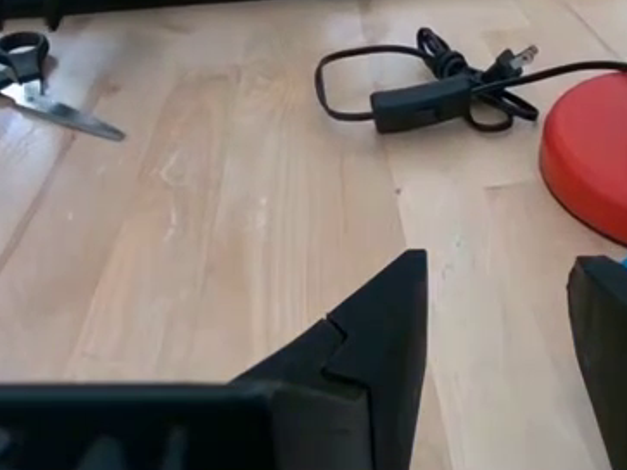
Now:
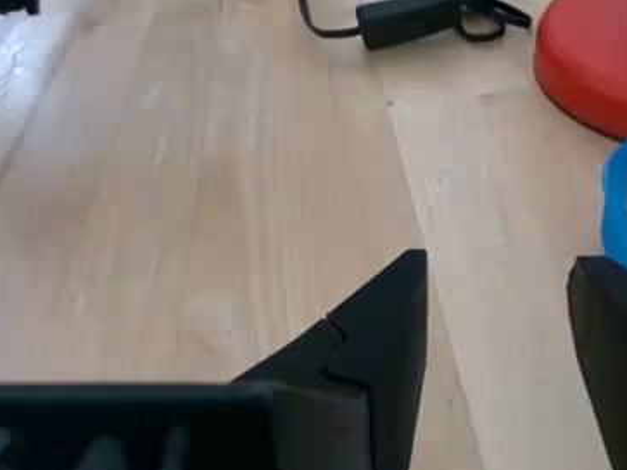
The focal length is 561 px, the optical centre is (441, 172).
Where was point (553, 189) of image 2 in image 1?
[555, 291]
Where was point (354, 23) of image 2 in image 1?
[368, 108]
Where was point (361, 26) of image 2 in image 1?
[375, 112]
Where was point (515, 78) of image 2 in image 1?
[521, 172]
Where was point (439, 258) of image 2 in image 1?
[440, 352]
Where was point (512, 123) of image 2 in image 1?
[516, 219]
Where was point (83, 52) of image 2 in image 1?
[103, 117]
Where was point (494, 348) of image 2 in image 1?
[492, 458]
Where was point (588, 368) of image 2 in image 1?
on the gripper
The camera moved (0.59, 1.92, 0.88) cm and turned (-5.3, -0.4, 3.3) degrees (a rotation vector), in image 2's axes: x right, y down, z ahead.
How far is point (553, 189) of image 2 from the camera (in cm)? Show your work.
Match in image 1: (555, 291)
Lens distortion: small
Without the rotation = (555, 291) rotated by (5.3, 0.4, -3.3) degrees = (562, 231)
Disparity in y = 231 − 189 = 42 px
Pixels from centre = 231 − 172 = 59 px
Depth = (focal length × move down − pixels from centre × move ahead) ÷ disparity = (561 × 1.92 − 59 × 0.88) ÷ 42 = (1077.12 − 51.92) ÷ 42 = 1025.2 ÷ 42 = 24.4 cm
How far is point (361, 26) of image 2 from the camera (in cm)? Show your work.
Match in image 1: (375, 112)
Lens distortion: small
Without the rotation = (375, 112) rotated by (5.3, 0.4, -3.3) degrees = (373, 63)
Disparity in y = 63 − 26 = 37 px
Pixels from centre = 63 − 172 = -109 px
Depth = (focal length × move down − pixels from centre × move ahead) ÷ disparity = (561 × 1.92 − (-109) × 0.88) ÷ 37 = (1077.12 − (-95.92)) ÷ 37 = 1173.04 ÷ 37 = 31.7 cm
